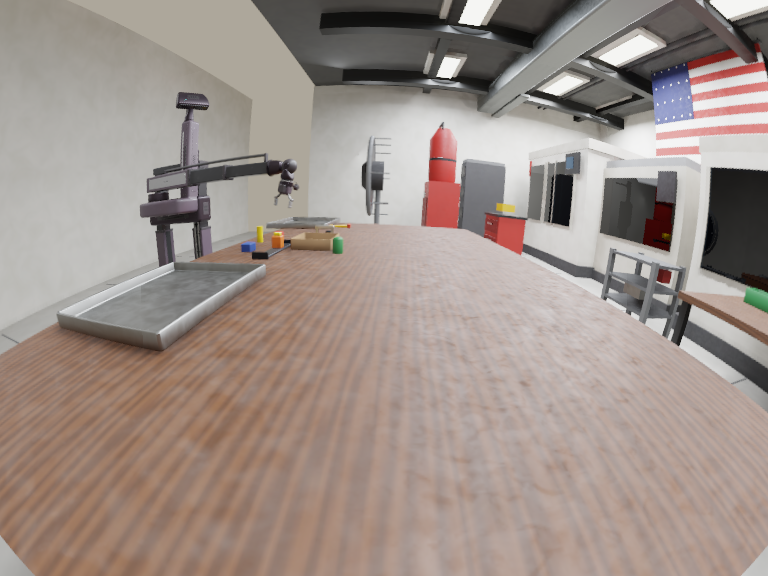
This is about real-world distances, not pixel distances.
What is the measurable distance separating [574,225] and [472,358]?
19.585 ft

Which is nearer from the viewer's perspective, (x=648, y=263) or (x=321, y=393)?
(x=321, y=393)

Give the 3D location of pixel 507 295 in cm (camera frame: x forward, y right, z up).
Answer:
(88.4, 37.3, -2.3)

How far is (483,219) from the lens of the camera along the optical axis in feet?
23.12

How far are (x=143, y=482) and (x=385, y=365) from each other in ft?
1.26

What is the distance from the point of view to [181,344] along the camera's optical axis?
0.49 metres

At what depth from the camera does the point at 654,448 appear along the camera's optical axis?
0.843ft

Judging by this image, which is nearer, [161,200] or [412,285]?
[412,285]

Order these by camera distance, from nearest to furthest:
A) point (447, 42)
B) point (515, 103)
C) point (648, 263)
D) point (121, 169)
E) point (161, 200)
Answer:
1. point (161, 200)
2. point (648, 263)
3. point (121, 169)
4. point (447, 42)
5. point (515, 103)

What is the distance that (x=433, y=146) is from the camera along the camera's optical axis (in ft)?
16.97

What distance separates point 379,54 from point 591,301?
6.78m

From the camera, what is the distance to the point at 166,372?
1.308 ft

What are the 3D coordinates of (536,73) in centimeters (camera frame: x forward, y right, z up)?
(415.4, 274.1, 385.5)

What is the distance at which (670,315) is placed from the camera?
2221 mm

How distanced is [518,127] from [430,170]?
14.210 ft

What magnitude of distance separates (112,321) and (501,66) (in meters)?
7.52

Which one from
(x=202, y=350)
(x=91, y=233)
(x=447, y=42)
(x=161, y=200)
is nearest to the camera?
(x=202, y=350)

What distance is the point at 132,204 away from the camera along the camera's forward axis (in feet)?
13.08

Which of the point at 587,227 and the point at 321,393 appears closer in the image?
the point at 321,393

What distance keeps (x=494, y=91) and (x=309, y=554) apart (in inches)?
302.41

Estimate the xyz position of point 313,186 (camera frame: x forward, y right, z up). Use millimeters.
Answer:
(8040, -1935, 2786)

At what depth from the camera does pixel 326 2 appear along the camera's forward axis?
10.796 feet

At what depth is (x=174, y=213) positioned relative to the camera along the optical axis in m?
1.46
